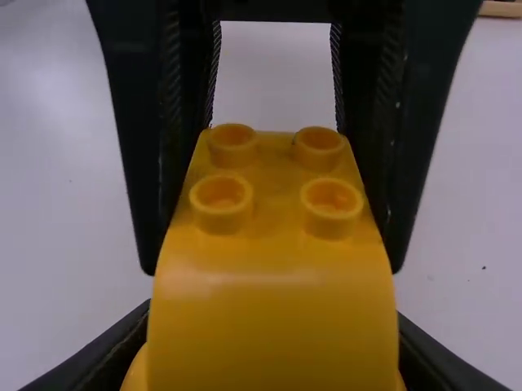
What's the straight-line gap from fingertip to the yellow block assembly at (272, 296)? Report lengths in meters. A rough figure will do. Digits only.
0.05
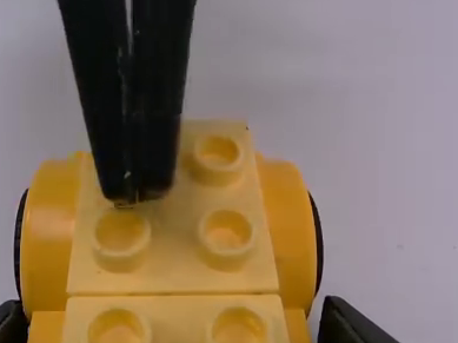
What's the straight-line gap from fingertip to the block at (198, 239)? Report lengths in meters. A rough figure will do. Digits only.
0.03
